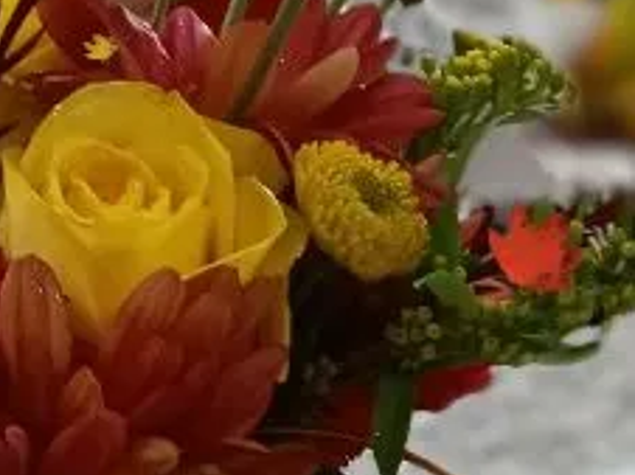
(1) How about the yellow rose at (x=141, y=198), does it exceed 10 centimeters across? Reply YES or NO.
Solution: NO.
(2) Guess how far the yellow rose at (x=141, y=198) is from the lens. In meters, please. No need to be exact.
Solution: 0.52 meters.
